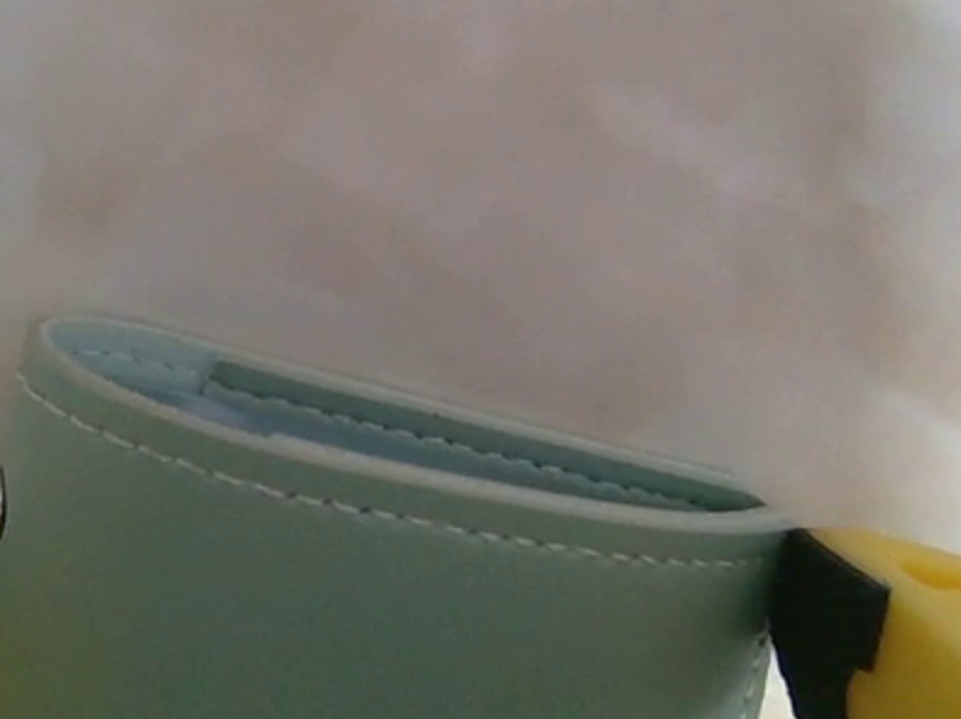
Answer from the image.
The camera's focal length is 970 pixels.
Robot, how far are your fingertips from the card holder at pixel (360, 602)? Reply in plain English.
Measured from the fingertips, the card holder at pixel (360, 602) is 2 centimeters away.
